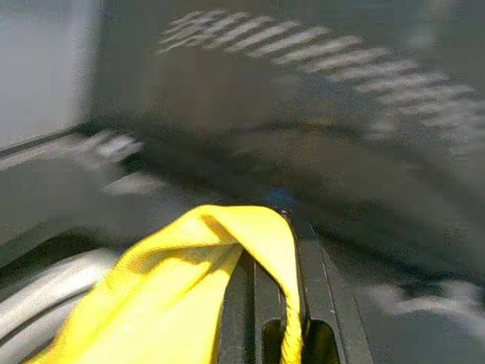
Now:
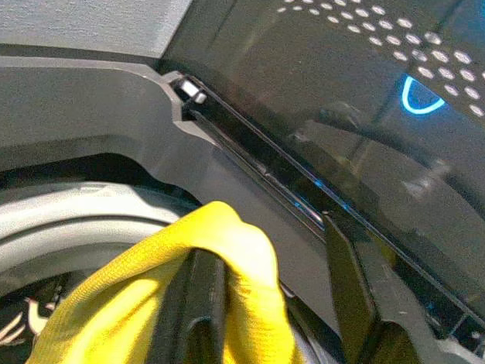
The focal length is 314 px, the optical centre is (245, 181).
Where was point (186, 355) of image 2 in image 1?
on the gripper
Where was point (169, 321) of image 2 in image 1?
on the gripper
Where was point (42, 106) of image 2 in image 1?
out of view
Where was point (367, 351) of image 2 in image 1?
on the gripper
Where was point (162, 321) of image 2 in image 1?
on the gripper
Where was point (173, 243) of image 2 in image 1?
on the gripper
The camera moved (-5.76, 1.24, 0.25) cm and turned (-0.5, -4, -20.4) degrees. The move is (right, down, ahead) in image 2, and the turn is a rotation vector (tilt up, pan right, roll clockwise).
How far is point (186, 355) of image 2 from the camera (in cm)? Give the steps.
In image 1: it moves with the camera, so can't triangulate
Estimated depth ≈ 6.8 cm
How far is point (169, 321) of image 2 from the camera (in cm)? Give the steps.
In image 1: it moves with the camera, so can't triangulate
Estimated depth ≈ 7.2 cm
